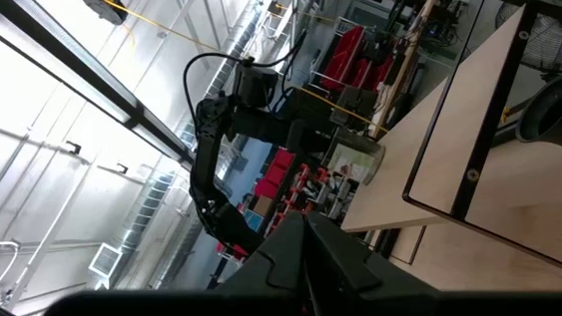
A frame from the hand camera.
camera range to the spot at (365, 31):
3.8 m
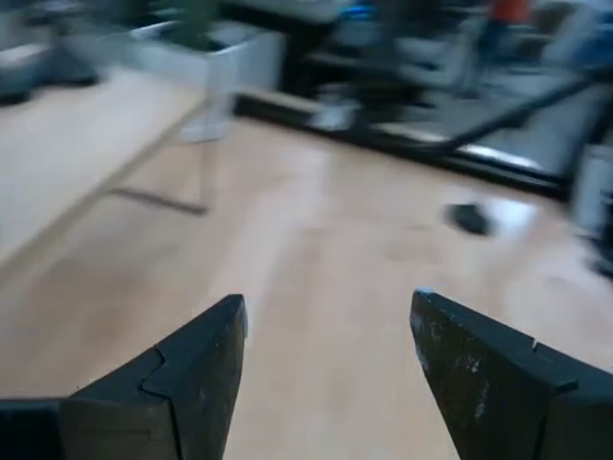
camera range to the spot at (27, 113):
0.3 m
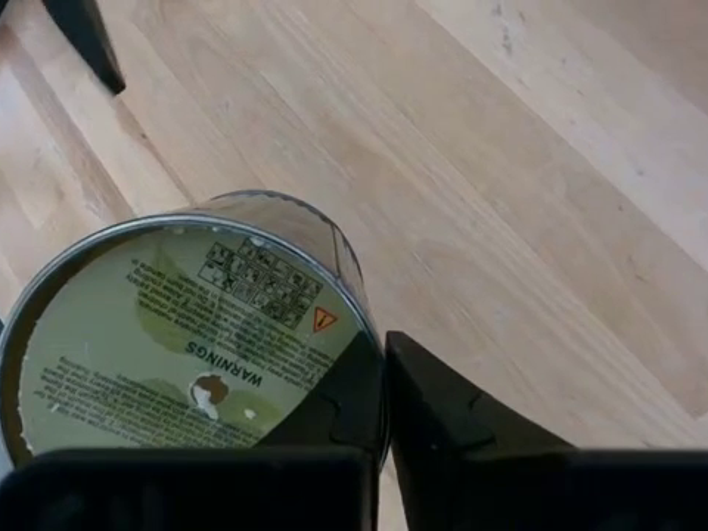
camera range to the spot at (385, 499):
0.3 m
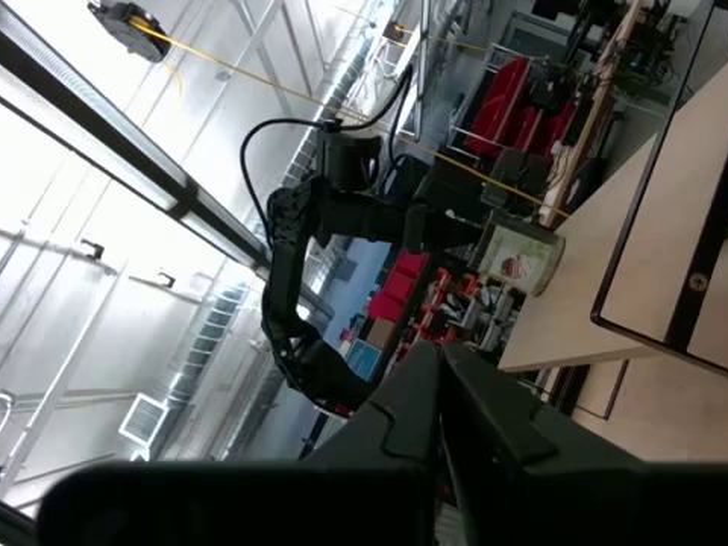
camera range to the spot at (153, 46):
2.3 m
